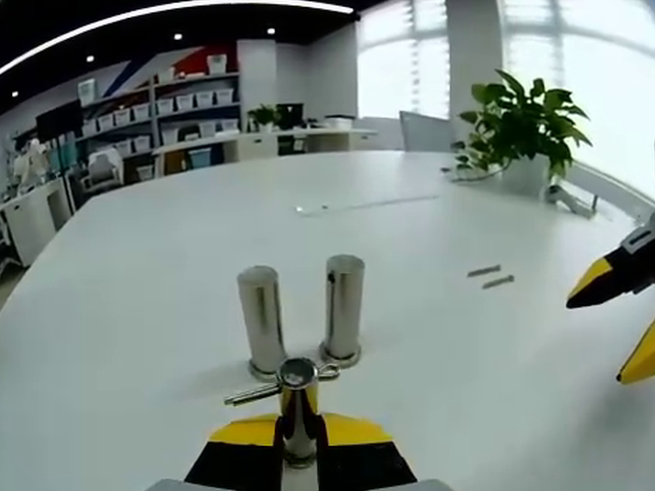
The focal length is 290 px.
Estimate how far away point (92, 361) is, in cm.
17.4
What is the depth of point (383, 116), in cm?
331.9
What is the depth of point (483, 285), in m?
0.233
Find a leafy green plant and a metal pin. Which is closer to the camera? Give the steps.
Leafy green plant: pixel (516, 123), depth ≈ 50.1 cm
Metal pin: pixel (257, 282), depth ≈ 13.5 cm
Compare the depths: 13.5 < 50.1
Answer: metal pin
